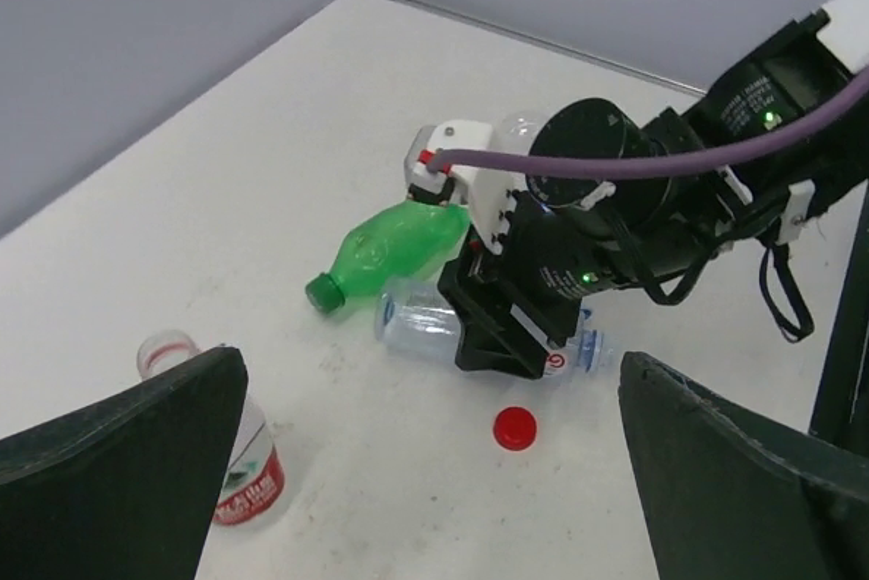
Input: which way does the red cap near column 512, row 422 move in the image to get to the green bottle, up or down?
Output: up
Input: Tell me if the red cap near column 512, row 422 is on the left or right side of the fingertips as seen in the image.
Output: right
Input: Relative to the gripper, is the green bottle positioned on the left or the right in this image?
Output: left
